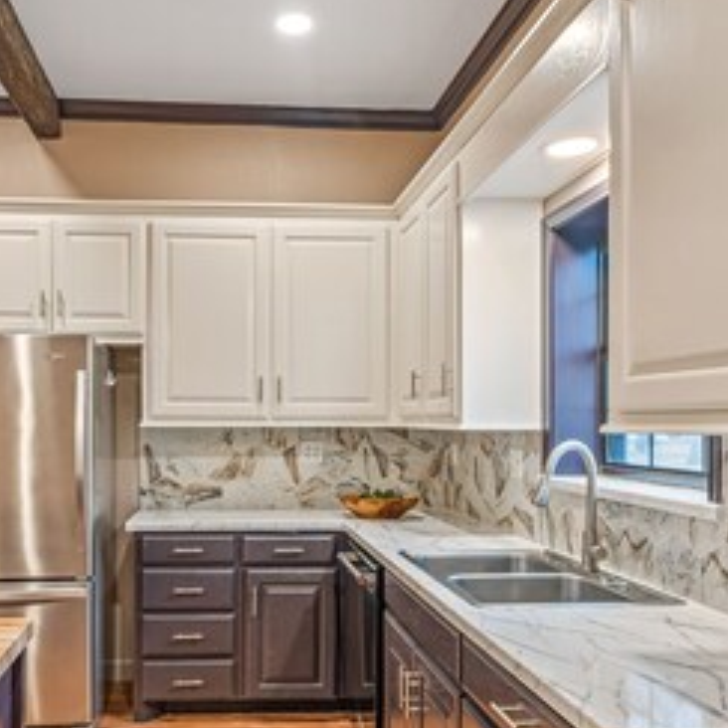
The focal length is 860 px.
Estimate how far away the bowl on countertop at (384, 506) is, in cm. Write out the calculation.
Edges: (341, 503), (419, 503)
Physical size ≈ 35.3 cm
Size in the image = 419 - 341 = 78 px
Distance = focal length × physical size / size in the image = 860 × 35.3 / 78 = 389.2 cm
